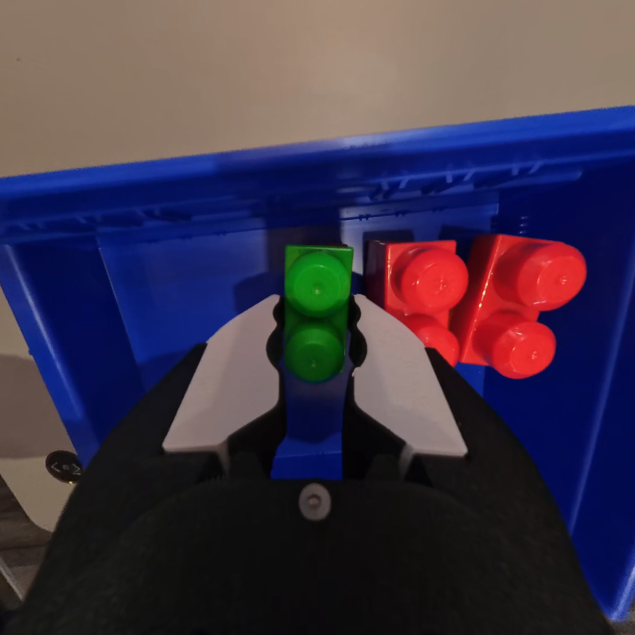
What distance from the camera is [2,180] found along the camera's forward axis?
7.6 cm

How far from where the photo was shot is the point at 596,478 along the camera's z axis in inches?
5.07

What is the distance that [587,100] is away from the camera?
0.152 meters

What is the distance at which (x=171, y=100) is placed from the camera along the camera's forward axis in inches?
6.07

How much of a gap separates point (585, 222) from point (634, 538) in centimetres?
13.9

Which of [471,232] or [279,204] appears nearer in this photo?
[279,204]

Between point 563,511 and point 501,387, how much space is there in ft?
0.231

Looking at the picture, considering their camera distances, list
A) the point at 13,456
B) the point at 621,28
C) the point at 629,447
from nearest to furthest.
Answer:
1. the point at 629,447
2. the point at 621,28
3. the point at 13,456

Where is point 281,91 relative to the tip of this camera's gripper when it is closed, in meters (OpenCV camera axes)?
(-0.021, -0.120, 0.009)

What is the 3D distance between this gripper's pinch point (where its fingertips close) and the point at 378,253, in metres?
0.040

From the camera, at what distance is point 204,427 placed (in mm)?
66

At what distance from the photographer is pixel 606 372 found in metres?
0.118

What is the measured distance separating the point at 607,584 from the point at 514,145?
20.3 cm

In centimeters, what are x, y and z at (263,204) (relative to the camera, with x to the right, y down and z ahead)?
(-2.3, -4.8, 11.4)

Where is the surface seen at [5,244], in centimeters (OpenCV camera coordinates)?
(-15.2, -3.6, 13.0)

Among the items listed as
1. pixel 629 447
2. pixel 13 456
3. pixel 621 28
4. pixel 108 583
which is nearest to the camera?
pixel 108 583

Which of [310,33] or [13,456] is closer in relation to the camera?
[310,33]

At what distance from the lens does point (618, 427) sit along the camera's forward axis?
117 millimetres

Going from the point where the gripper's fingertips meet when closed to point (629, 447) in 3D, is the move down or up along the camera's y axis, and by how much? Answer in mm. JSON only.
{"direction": "down", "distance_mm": 65}

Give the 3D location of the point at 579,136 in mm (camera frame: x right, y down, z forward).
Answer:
(71, -49, 73)

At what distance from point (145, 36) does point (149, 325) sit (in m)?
0.169

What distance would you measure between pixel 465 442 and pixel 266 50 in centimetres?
20.6

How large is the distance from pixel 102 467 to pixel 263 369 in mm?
42

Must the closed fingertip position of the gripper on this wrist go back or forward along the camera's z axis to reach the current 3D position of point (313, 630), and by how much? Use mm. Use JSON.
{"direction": "back", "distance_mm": 108}

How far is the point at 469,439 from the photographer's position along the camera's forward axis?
6.5 centimetres

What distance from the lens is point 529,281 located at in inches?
4.17

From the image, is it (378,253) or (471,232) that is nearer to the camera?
(378,253)
